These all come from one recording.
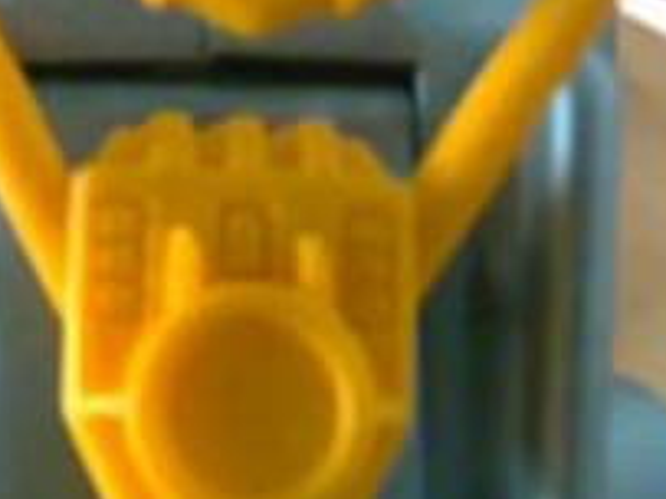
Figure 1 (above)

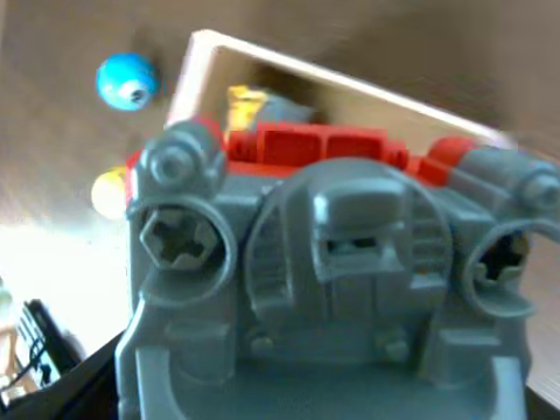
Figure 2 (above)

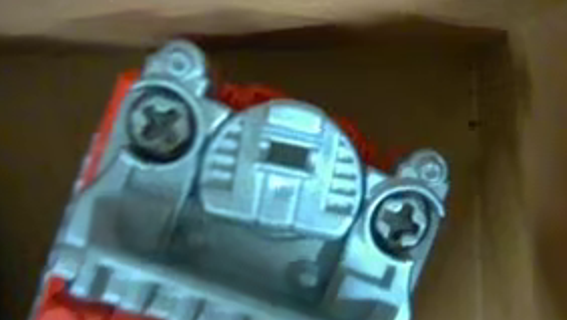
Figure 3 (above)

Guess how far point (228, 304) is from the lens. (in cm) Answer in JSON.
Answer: {"estimate_cm": 9.8}
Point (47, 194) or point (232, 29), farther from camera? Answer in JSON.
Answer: {"estimate": "point (47, 194)"}
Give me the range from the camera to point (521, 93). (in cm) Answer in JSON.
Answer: {"estimate_cm": 13.4}
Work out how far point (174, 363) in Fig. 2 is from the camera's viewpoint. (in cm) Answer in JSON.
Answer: {"estimate_cm": 6.5}
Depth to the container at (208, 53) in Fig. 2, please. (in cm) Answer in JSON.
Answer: {"estimate_cm": 24.2}
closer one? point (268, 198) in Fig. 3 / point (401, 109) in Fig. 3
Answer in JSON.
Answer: {"estimate": "point (268, 198) in Fig. 3"}
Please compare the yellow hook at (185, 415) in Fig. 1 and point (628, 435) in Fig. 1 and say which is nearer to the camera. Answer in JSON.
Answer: {"estimate": "yellow hook at (185, 415) in Fig. 1"}
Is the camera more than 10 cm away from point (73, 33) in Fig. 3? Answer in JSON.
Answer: {"estimate": true}
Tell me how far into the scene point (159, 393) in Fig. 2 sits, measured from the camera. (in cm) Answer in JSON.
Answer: {"estimate_cm": 6.2}
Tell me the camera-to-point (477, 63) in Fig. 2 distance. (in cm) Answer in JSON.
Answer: {"estimate_cm": 24.1}
